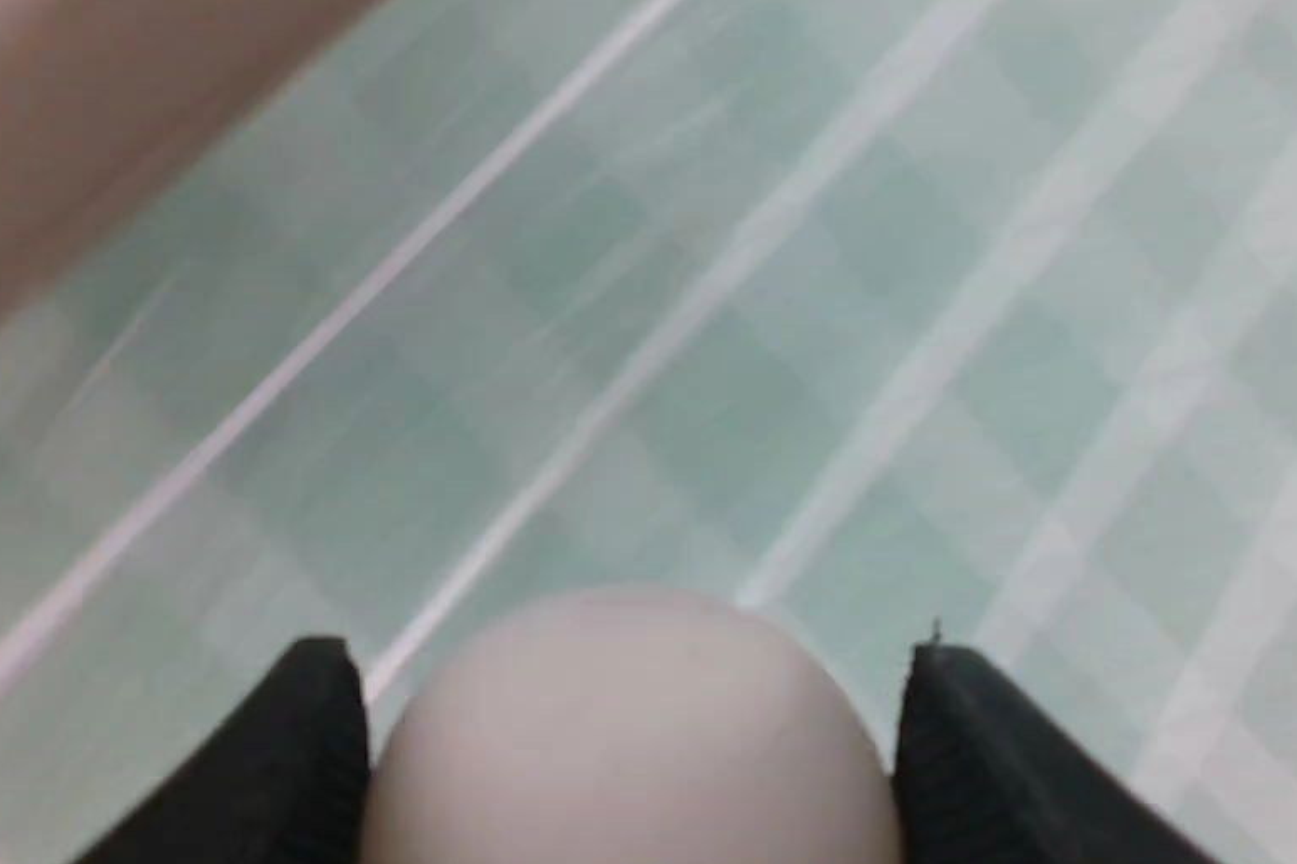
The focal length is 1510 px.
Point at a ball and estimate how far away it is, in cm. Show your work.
Position in the image: (634, 811)
Edges: (375, 777), (886, 777)
Size in pixels = 886 - 375 = 511 px
Real size ≈ 3.6 cm
Depth = focal length × real size / size in pixels = 1510 × 3.6 / 511 = 10.6 cm
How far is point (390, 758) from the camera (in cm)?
10.7
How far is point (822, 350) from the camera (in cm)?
23.2
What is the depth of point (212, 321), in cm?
19.7
